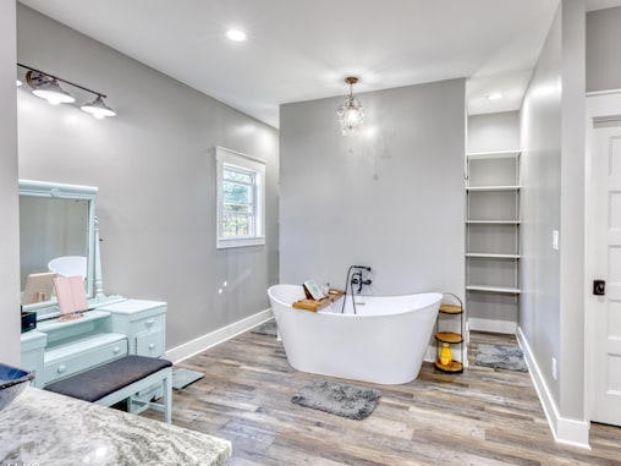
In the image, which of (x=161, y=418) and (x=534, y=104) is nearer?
(x=161, y=418)

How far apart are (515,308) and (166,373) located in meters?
4.08

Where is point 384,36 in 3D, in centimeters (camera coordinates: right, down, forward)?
(57, -150, 273)

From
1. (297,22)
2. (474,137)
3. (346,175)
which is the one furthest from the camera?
(474,137)

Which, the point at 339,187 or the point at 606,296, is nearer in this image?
the point at 606,296

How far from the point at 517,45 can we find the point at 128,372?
3.68m

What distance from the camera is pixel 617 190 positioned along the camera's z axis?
2.27m

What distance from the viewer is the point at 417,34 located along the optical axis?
270cm

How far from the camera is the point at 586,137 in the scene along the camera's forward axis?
223 cm

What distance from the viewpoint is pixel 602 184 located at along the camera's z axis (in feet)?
7.56

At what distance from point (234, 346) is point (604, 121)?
12.7 feet

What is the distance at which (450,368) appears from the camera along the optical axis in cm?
332

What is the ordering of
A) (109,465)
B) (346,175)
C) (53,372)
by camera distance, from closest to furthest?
(109,465) → (53,372) → (346,175)

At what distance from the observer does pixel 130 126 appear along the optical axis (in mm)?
3184

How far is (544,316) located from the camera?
9.09 ft

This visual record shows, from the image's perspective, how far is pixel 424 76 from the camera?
3437mm

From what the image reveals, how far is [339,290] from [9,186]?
2.96 meters

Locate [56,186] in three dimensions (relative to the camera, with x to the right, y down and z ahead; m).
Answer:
(-1.75, -0.32, 2.56)

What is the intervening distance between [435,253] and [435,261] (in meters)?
0.07

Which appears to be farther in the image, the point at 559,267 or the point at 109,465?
the point at 559,267

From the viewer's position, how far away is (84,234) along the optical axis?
280cm

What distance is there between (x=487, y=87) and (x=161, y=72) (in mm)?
3283

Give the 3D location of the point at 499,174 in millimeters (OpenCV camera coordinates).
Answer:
(2469, -766, 4616)
